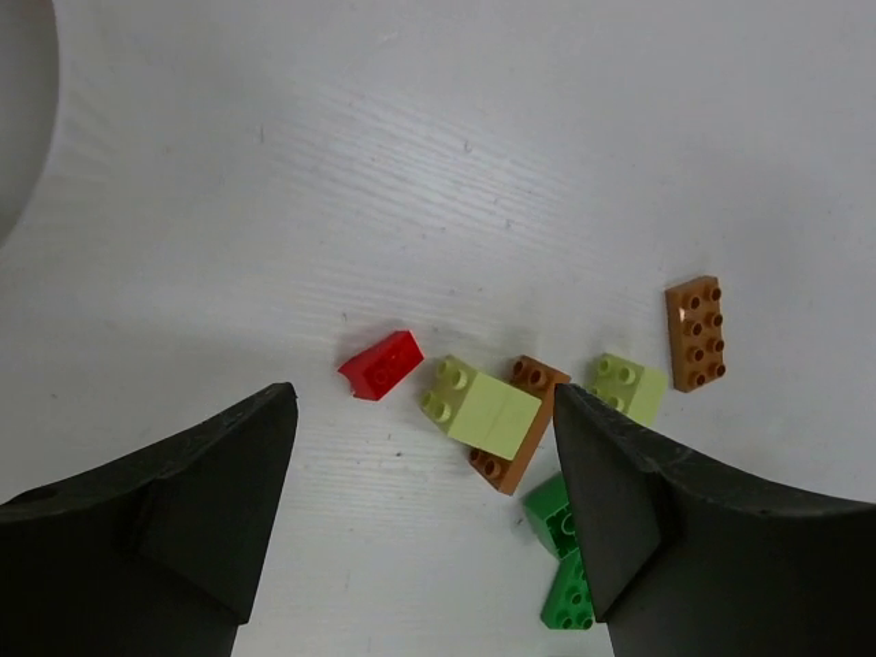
Were the wrist camera rolled upside down about its lens axis, would the small green curved brick at pixel (631, 386) show up to the left or right of the pale green brick at pixel (482, 411)? -> Left
If the photo is rotated 90 degrees clockwise, which ends up farther right: the pale green brick at pixel (482, 411) or the orange-brown brick at pixel (694, 300)? -> The orange-brown brick
If the robot turned its wrist camera as little as possible so that the small green curved brick at pixel (631, 386) just slipped out of view, would it turn left or right? -> Left
Seen by the camera, which item is not farther right, the orange-brown brick at pixel (694, 300) or the pale green brick at pixel (482, 411)? -> The pale green brick
Should someone behind the camera, looking the same way, grab the orange-brown brick at pixel (694, 300) with their right or left hand if they want to reach across their body? -> Left
